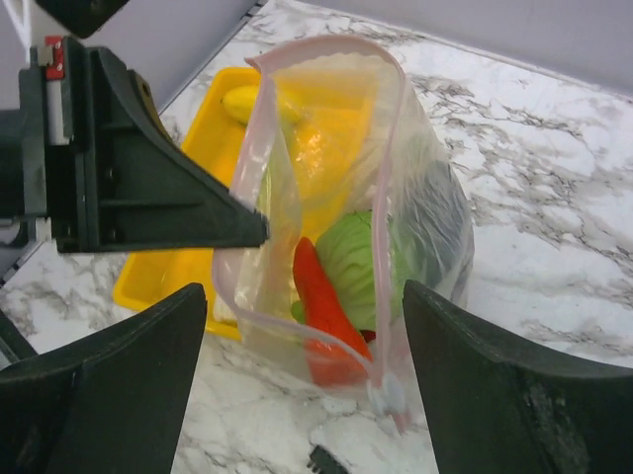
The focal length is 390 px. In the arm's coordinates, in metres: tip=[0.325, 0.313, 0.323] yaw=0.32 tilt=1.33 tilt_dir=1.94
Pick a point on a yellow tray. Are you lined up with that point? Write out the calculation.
Yellow tray: pixel (152, 276)
Where the gripper would land if lowered vertically: (372, 379)
Gap right in the picture ≈ -0.273 m
Gap up in the picture ≈ 0.131 m
Picture right, in the arm's axes = (cos(yaw), sin(yaw)) = (cos(0.32), sin(0.32)) = (0.949, 0.315)
Picture up, in the arm's axes = (-sin(yaw), cos(yaw)) = (-0.315, 0.949)
Move = gap right × picture right + gap up × picture up = -0.273 × (0.949, 0.315) + 0.131 × (-0.315, 0.949) = (-0.300, 0.038) m
Target = tip + move = (0.325, 0.313) + (-0.300, 0.038) = (0.025, 0.351) m
Length of the move = √((-0.300)² + 0.038²) = 0.302 m
Lined up (within 0.02 m)? 0.302 ≥ 0.02, so no
